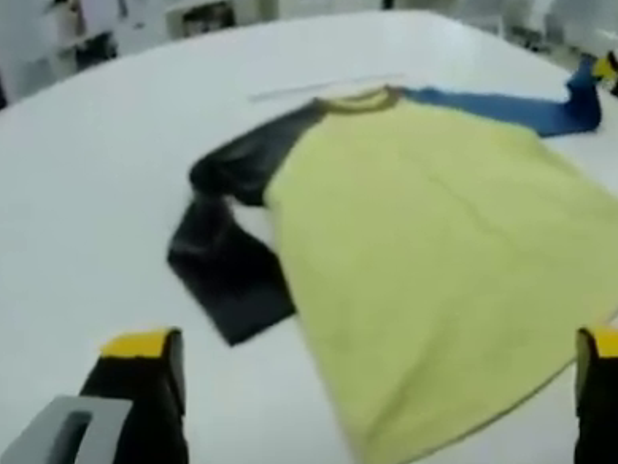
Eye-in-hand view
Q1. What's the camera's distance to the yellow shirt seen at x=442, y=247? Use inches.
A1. Estimated at 10.3 in.

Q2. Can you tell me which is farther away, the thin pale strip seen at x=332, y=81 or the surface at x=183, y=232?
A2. The thin pale strip seen at x=332, y=81 is more distant.

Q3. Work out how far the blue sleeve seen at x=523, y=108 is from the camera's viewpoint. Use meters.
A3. It's 0.424 m away.

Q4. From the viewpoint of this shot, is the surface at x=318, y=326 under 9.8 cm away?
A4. nope

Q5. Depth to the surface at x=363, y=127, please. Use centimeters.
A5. I'd estimate 39.5 cm.

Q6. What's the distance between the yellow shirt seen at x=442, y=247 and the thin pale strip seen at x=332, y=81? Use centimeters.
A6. That's roughly 37.4 cm.

